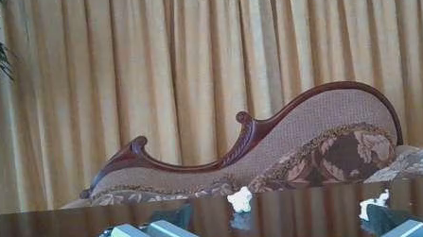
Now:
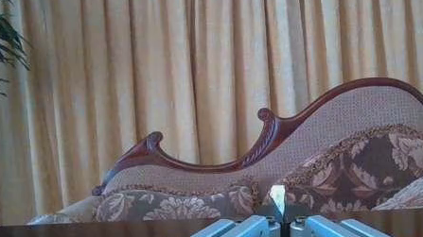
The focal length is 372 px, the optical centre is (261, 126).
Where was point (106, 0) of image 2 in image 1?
[88, 12]
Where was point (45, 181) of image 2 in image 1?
[30, 188]
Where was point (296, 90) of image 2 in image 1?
[271, 94]
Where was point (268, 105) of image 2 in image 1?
[245, 108]
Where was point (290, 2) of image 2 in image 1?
[263, 13]
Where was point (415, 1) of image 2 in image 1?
[378, 11]
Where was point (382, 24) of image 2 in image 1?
[349, 32]
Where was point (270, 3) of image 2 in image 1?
[245, 14]
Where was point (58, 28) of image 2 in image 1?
[40, 40]
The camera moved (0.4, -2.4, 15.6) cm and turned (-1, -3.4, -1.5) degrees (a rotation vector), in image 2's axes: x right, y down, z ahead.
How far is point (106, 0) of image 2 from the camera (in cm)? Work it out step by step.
Same point in image 1: (88, 12)
Lens distortion: small
Corrected for the turn = (88, 12) rotated by (1, 3.4, 1.5) degrees = (116, 4)
Shift in x = 116 - 106 = 10 px
Pixels from centre = 116 - 261 = -145 px
Depth = (focal length × move right - pixels from centre × move ahead) / shift = (372 × 0.4 - (-145) × 15.6) / 10 = (148.8 - (-2262)) / 10 = 2410.8 / 10 = 241.1 cm
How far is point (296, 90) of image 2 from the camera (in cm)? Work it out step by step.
Same point in image 1: (271, 94)
Lens distortion: small
Corrected for the turn = (271, 94) rotated by (1, 3.4, 1.5) degrees = (294, 88)
Shift in x = 294 - 296 = -2 px, too small to triangulate
Depth by eye ≈ 227.8 cm
